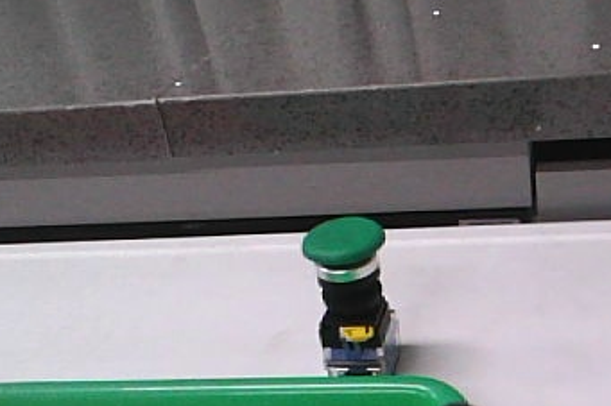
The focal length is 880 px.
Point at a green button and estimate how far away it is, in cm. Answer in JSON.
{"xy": [348, 240], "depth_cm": 39.9}
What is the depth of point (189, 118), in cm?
54.4
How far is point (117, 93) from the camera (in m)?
0.57
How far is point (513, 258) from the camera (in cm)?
52.2
